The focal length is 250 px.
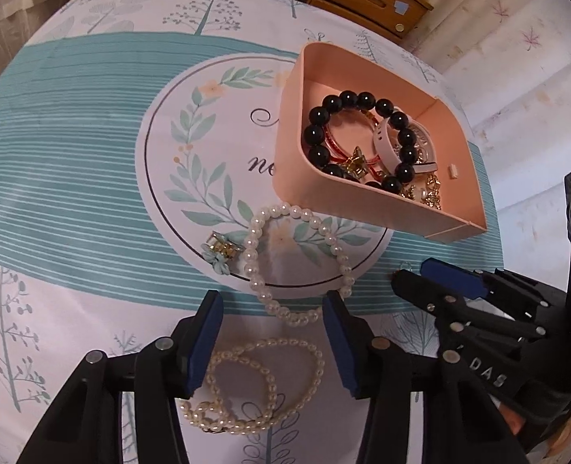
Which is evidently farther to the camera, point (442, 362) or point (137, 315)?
point (137, 315)

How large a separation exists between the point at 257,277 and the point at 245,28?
0.793 feet

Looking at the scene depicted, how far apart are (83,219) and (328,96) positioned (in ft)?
0.599

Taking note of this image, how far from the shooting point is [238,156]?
0.153 metres

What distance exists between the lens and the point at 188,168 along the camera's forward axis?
5.53 inches

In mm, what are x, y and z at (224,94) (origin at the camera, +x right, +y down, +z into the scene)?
(-45, -102, 161)

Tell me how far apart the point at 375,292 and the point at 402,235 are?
0.055 m

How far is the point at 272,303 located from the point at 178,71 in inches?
7.26

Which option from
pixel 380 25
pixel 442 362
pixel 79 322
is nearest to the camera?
pixel 442 362

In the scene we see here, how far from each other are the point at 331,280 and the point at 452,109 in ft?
1.190

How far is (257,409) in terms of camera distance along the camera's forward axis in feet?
0.394

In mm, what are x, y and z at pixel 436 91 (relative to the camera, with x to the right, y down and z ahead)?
(242, -219, 295)

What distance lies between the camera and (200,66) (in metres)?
0.161

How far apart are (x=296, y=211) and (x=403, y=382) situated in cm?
11.6

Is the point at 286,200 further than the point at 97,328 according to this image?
Yes

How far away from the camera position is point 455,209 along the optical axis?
0.646ft

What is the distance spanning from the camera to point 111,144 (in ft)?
0.412

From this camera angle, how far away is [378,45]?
271mm

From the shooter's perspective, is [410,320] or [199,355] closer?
[199,355]

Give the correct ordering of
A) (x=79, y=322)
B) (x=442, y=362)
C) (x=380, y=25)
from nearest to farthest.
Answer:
1. (x=442, y=362)
2. (x=79, y=322)
3. (x=380, y=25)

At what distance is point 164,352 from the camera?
67 mm

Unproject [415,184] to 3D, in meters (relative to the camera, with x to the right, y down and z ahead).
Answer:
(0.118, -0.043, 0.200)

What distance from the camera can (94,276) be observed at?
0.107 metres
